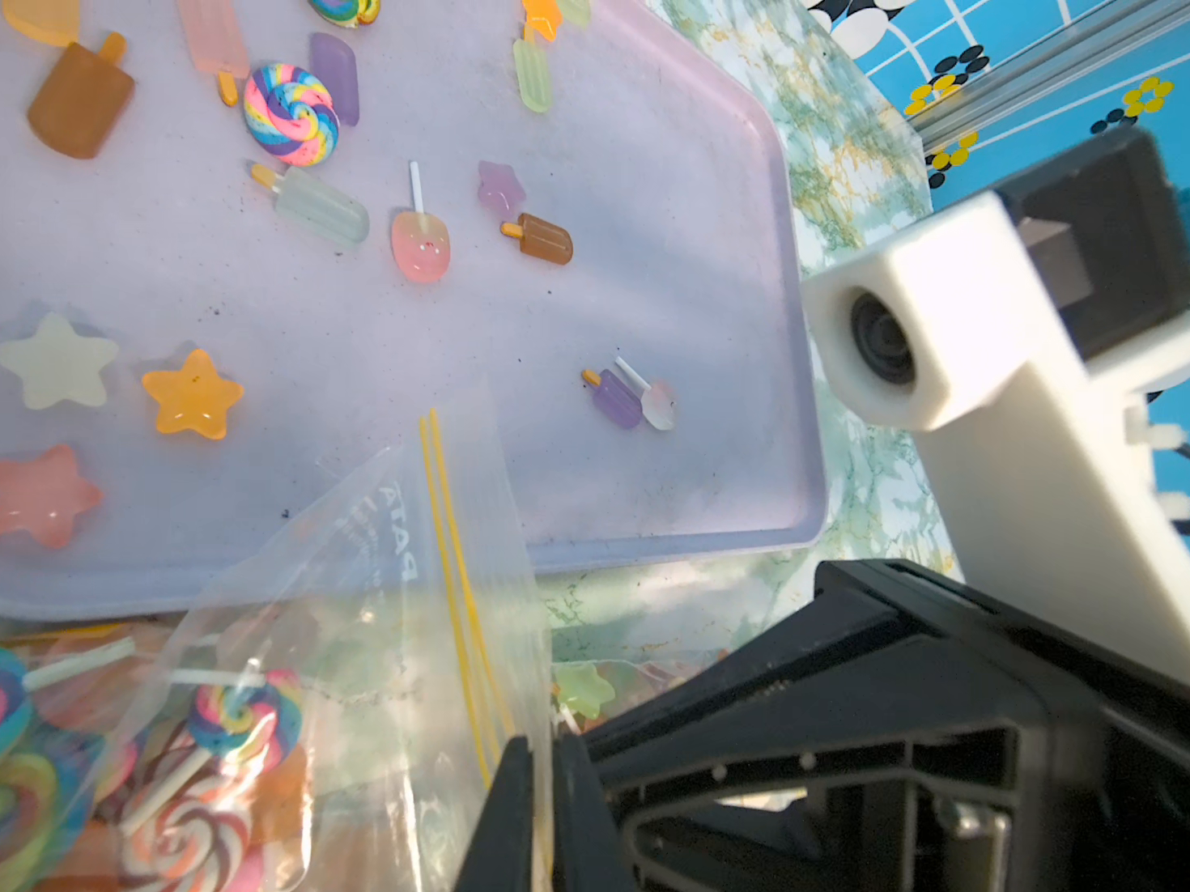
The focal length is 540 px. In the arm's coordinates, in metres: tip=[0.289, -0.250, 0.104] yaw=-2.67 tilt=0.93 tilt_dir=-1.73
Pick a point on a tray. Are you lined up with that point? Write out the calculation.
Tray: pixel (143, 240)
Where the gripper would land if lowered straight down: (350, 696)
Gap right in the image: about -0.067 m
Gap up in the image: about 0.115 m
Image right, in the arm's axes = (cos(yaw), sin(yaw)) = (cos(-2.67), sin(-2.67)) = (-0.891, -0.454)
Image up, in the arm's axes = (-sin(yaw), cos(yaw)) = (0.454, -0.891)
Move = gap right * image right + gap up * image up = -0.067 * (-0.891, -0.454) + 0.115 * (0.454, -0.891) = (0.112, -0.072) m
Goal = tip + move = (0.289, -0.250) + (0.112, -0.072) = (0.401, -0.322) m
Length of the move = sqrt(0.112^2 + (-0.072)^2) = 0.133 m
Lined up (within 0.02 m)? 0.133 >= 0.02, so no
